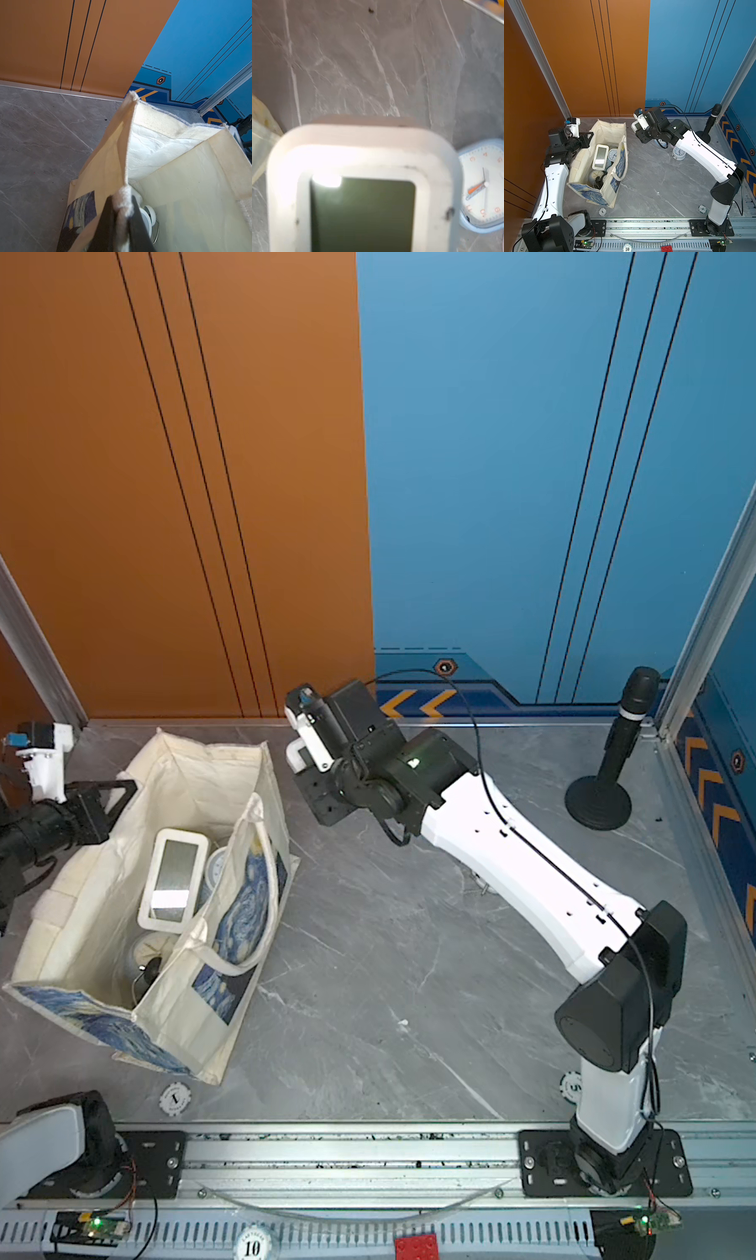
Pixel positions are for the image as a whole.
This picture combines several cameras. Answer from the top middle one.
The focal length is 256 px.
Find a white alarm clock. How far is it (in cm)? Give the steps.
Position in the image: (360, 153)
Edge pixels: (269, 243), (456, 243)
Span in the image = 456 - 269 = 187 px
True span: about 4.7 cm
Distance = focal length * true span / span in the image = 256 * 4.7 / 187 = 6.4 cm
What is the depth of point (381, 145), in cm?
6.0
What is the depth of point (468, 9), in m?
0.390
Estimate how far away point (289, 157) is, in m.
0.061
